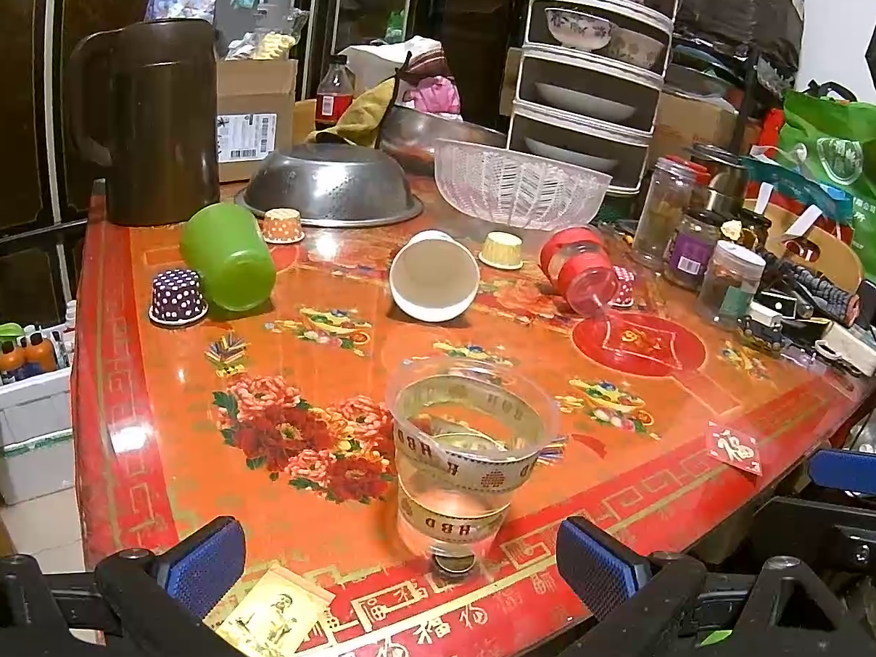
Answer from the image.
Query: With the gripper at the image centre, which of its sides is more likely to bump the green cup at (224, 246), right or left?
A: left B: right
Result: A
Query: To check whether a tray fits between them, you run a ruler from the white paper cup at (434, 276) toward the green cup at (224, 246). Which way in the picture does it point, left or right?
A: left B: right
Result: A
